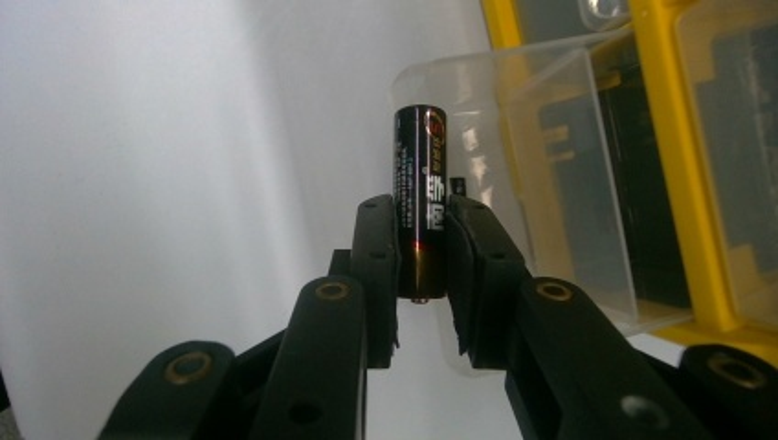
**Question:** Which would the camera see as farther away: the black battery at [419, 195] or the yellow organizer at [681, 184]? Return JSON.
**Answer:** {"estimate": "yellow organizer"}

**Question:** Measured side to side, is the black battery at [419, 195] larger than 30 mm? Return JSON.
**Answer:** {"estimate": false}

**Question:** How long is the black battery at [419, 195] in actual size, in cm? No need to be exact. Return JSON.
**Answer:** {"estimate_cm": 5}

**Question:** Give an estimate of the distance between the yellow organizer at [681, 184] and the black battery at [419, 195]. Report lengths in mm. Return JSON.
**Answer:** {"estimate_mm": 111}

